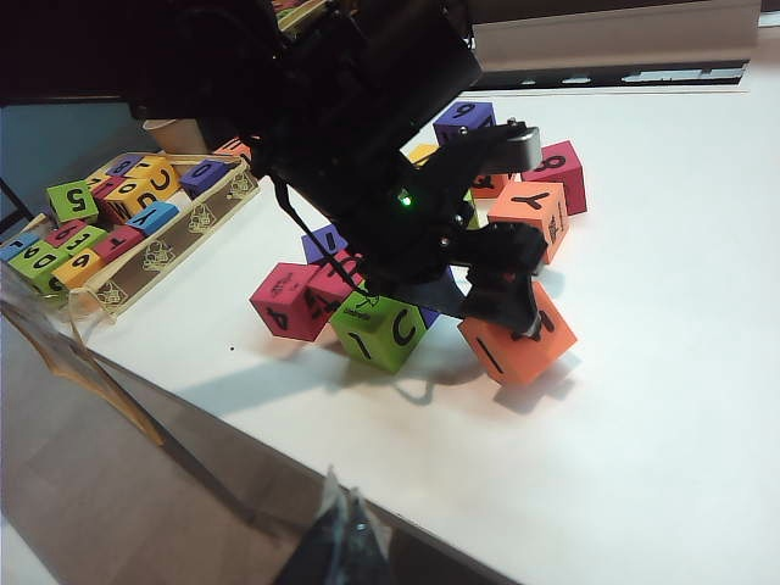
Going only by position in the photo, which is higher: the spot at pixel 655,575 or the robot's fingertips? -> In the photo, the robot's fingertips appear higher than the spot at pixel 655,575.
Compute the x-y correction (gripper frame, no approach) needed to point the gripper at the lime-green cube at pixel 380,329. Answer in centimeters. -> Go 0.9 centimeters left and 16.4 centimeters down.
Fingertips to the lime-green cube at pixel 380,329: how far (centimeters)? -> Looks like 32.6 centimeters.
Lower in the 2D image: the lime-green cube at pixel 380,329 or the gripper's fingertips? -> The gripper's fingertips are lower in the 2D image.
